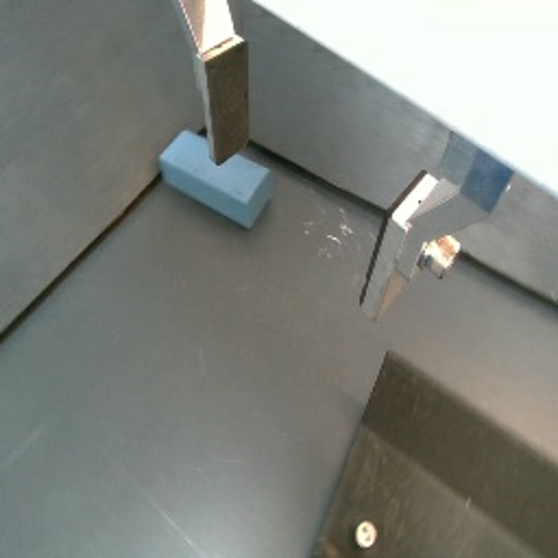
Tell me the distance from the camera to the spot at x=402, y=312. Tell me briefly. 27.0 cm from the camera.
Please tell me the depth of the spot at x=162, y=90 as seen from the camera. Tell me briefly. Roughly 34.6 cm.
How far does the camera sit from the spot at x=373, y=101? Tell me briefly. Close to 31.1 cm.
